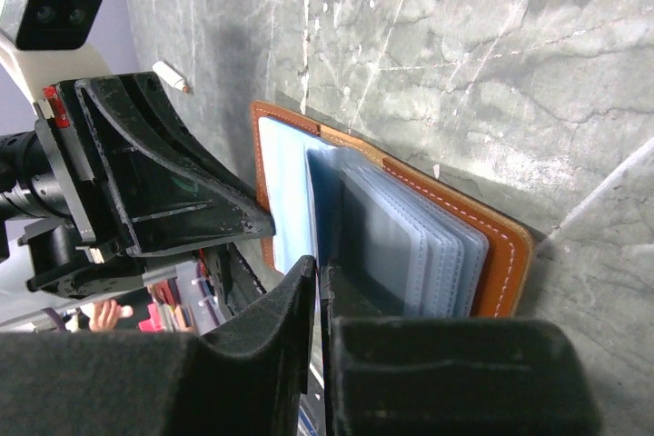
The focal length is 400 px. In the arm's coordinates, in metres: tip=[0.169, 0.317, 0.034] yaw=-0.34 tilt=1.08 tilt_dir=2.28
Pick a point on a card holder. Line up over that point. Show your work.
Card holder: at (473, 286)
Spot straight below the gripper: (374, 248)
Offset right in the image ≈ 0.056 m
Offset up in the image ≈ 0.018 m, ignoring height (the point only appears below the landing spot because of the viewpoint)
Image right, in the arm's axes = (cos(yaw), sin(yaw)) = (cos(-0.34), sin(-0.34)) = (0.943, -0.333)
Image up, in the arm's axes = (-sin(yaw), cos(yaw)) = (0.333, 0.943)
Move = offset right × image right + offset up × image up = 0.056 × (0.943, -0.333) + 0.018 × (0.333, 0.943) = (0.059, -0.002) m
Goal = tip + move = (0.169, 0.317) + (0.059, -0.002) = (0.228, 0.315) m
Distance to move = √(0.059² + (-0.002)²) = 0.059 m
Lined up already (within 0.02 m)? 0.059 ≥ 0.02, so no
